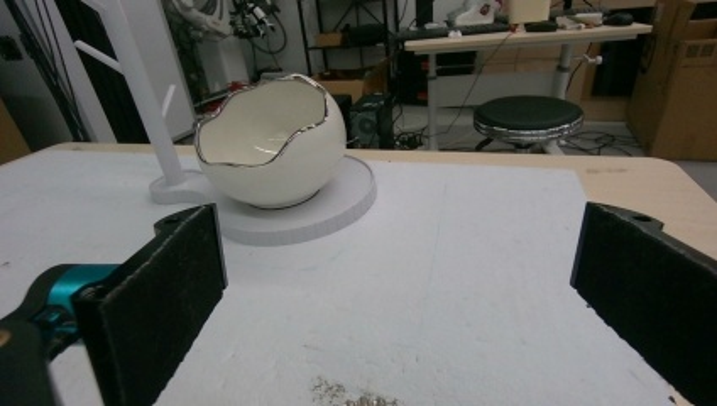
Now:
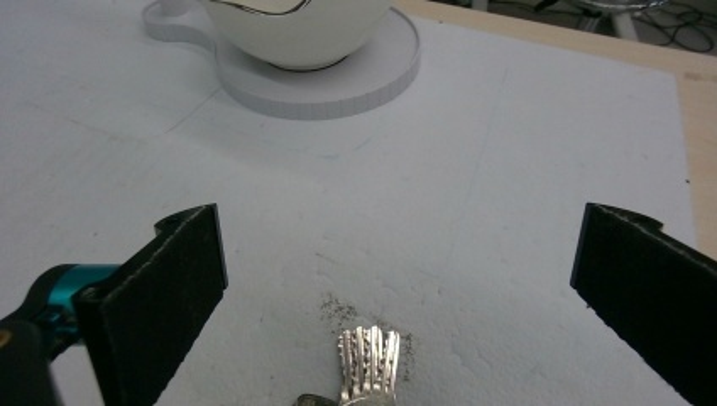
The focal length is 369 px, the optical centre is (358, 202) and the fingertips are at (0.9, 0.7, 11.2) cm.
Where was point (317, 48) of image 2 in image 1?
[292, 187]
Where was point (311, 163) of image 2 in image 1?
[295, 275]
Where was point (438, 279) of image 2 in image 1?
[414, 349]
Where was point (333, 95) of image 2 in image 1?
[309, 221]
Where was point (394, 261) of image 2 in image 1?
[373, 340]
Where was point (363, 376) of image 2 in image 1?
out of view
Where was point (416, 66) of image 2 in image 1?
[374, 193]
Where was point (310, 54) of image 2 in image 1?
[287, 193]
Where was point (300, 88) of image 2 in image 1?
[281, 220]
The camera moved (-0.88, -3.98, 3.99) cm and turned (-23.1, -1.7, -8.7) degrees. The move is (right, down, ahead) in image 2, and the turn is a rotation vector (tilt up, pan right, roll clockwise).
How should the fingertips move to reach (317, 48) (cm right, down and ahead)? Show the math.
Match in image 1: (292, 187)
Lens distortion: small
Without the rotation = (292, 187) rotated by (23.1, 1.7, 8.7) degrees = (312, 17)
Disparity in y = 17 - 48 = -31 px
Pixels from centre = 17 - 202 = -185 px
Depth = (focal length * move down - pixels from centre * move ahead) / disparity = (369 * (-3.98) - (-185) * 3.99) / (-31) = (-1468.62 - (-738.15)) / (-31) = -730.47 / (-31) = 23.6 cm
Right of the camera = (x - centre x) * depth / focal length = (317 - 358) * 23.6 / 369 = -2.6 cm
Down from the camera = (y - centre y) * depth / focal length = (48 - 202) * 23.6 / 369 = -9.8 cm
Offset = (right, down, depth) - fingertips = (-2.6, -9.8, 23.6) - (0.9, 0.7, 11.2) = (-3.5, -10.5, 12.4) cm
Between the fingers? no
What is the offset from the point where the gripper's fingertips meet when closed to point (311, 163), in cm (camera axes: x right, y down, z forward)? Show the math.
Match in image 1: (295, 275)
Lens distortion: small
Without the rotation = (295, 275) rotated by (23.1, 1.7, 8.7) degrees = (307, 115)
Disparity in y = 115 - 163 = -48 px
Pixels from centre = 115 - 202 = -87 px
Depth = (focal length * move down - pixels from centre * move ahead) / disparity = (369 * (-3.98) - (-87) * 3.99) / (-48) = (-1468.62 - (-347.13)) / (-48) = -1121.49 / (-48) = 23.4 cm
Right of the camera = (x - centre x) * depth / focal length = (311 - 358) * 23.4 / 369 = -3.0 cm
Down from the camera = (y - centre y) * depth / focal length = (163 - 202) * 23.4 / 369 = -2.5 cm
Offset = (right, down, depth) - fingertips = (-3.0, -2.5, 23.4) - (0.9, 0.7, 11.2) = (-3.9, -3.2, 12.2) cm
Between the fingers? no
